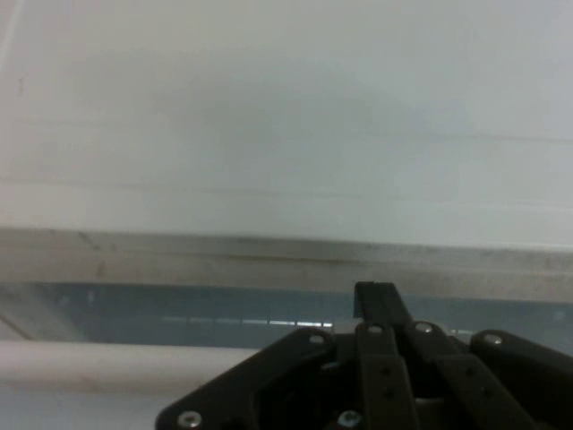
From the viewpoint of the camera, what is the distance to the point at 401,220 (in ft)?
0.710

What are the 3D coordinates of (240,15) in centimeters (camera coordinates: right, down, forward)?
(-2.3, -9.6, 26.4)

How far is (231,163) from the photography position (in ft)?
0.750

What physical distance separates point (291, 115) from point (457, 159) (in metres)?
0.073

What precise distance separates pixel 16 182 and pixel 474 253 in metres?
0.188

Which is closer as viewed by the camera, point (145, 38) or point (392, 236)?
point (392, 236)

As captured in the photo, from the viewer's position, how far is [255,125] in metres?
0.236

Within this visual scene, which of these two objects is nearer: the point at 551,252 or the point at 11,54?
the point at 551,252

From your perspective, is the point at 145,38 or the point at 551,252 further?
the point at 145,38

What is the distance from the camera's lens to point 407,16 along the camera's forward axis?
263 millimetres

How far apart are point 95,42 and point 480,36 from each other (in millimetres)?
182

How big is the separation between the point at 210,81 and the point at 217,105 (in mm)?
14

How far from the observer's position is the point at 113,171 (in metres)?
0.228

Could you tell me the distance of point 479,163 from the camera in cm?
22.7

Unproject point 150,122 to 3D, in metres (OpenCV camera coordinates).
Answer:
(-0.060, -0.040, 0.238)

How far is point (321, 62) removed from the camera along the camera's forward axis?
251 millimetres

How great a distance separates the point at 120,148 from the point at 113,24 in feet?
0.233

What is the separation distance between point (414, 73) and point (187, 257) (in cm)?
13.1

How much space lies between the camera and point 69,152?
232 mm

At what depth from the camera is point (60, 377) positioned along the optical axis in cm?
21.0

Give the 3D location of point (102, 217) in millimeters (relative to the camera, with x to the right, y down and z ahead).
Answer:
(-74, 1, 219)
